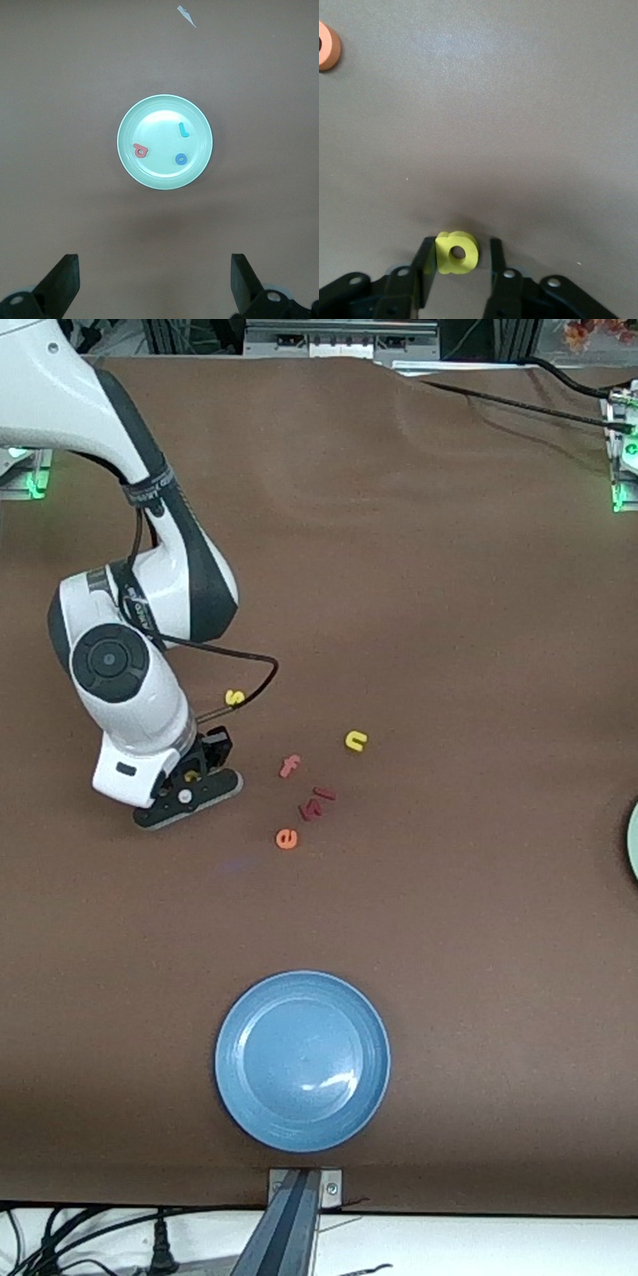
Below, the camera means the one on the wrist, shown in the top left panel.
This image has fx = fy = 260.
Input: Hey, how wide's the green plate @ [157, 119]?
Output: Approximately 19.7 centimetres
